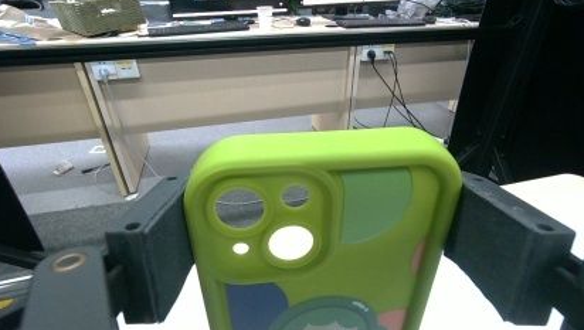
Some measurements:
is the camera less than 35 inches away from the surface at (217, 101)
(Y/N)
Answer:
N
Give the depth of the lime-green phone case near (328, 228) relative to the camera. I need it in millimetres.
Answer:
86 millimetres
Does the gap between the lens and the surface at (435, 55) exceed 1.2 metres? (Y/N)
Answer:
Y
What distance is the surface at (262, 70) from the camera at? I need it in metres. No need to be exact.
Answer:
1.47 metres
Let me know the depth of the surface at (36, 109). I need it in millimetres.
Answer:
1284 millimetres
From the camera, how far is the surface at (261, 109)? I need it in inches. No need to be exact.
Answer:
62 inches
